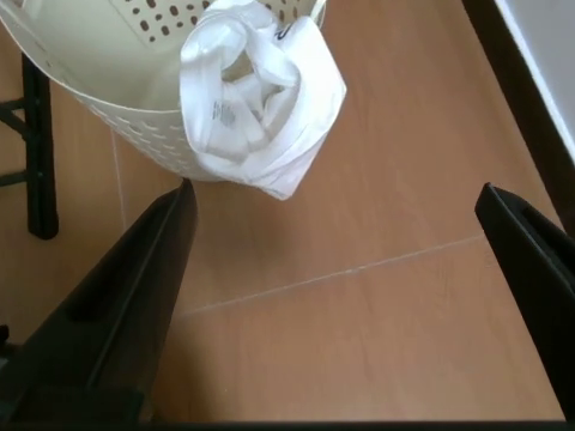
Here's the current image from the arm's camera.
Prompt: Guess how far the spot at (433, 208) is from the lens. Round it. Write numbers in words.
Response: seventy-three centimetres

Prompt: Guess how far the spot at (467, 295) is from the lens. Round it. Write numbers in words.
Response: sixty-eight centimetres

Prompt: Guess how far the spot at (445, 271) is from the lens. Round it. Write numbers in words.
Response: sixty-nine centimetres

Prompt: Guess how far the spot at (38, 182) is from the lens. Round it. Write numbers in words.
Response: seventy-three centimetres

